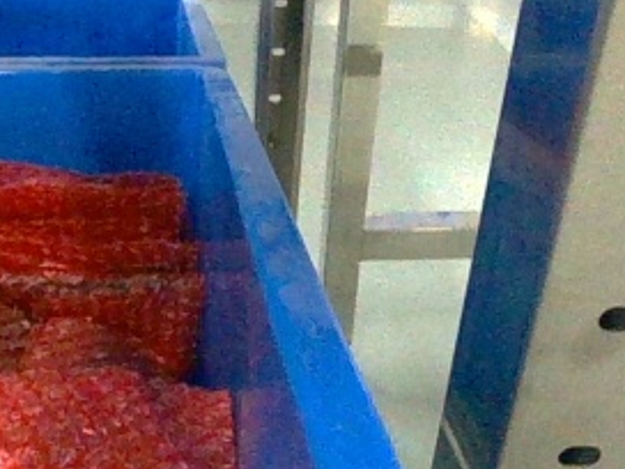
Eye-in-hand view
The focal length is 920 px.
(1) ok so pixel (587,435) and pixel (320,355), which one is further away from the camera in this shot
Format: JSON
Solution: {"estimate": "pixel (587,435)"}
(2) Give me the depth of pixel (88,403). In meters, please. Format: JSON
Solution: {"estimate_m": 0.305}
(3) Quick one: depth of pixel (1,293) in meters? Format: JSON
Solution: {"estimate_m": 0.449}
